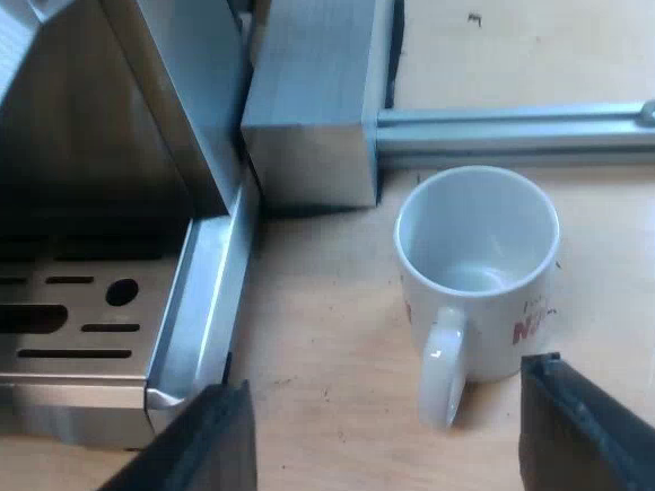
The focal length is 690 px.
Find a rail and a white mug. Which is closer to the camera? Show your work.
Rail: pixel (536, 129), depth ≈ 45.9 cm
White mug: pixel (480, 264), depth ≈ 40.6 cm
Comparison: 40.6 < 45.9
Closer: white mug
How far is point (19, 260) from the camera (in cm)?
41.6
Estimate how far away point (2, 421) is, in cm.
38.1
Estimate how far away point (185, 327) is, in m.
0.379
